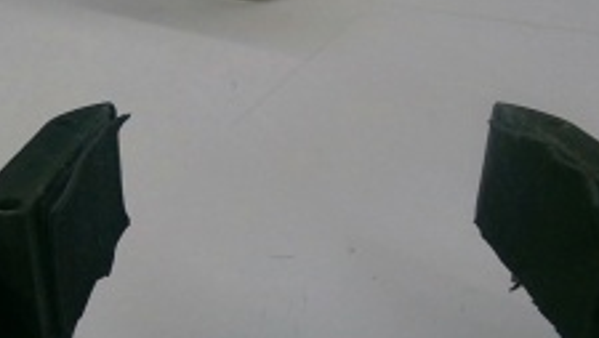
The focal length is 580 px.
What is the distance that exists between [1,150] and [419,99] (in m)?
0.18

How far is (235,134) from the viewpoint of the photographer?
24.0cm

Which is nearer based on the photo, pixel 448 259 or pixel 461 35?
pixel 448 259

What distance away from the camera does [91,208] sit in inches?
3.33

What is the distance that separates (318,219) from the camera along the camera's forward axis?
199 millimetres

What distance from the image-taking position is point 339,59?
0.28 meters

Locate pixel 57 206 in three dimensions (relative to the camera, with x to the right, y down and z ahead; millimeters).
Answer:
(-31, 5, 72)

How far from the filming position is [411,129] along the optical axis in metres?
0.23

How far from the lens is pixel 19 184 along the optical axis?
0.07 meters

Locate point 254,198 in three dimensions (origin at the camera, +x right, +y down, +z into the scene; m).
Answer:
(-0.017, 0.010, 0.210)

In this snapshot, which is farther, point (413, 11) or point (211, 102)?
point (413, 11)

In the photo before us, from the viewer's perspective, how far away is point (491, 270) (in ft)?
0.58

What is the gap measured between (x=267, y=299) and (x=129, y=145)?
10.2 centimetres

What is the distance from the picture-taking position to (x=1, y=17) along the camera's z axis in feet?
1.19

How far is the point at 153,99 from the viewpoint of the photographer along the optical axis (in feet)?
0.87

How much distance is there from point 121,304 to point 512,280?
4.54 inches

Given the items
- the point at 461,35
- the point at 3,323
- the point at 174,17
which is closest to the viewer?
the point at 3,323

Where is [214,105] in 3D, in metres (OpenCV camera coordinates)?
(-0.039, -0.029, 0.258)

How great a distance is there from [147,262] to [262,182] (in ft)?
0.17

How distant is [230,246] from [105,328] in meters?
0.05

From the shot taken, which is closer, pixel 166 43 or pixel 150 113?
pixel 150 113

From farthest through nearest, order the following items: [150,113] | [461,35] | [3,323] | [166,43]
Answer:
[166,43], [461,35], [150,113], [3,323]

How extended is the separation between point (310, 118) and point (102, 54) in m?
0.13
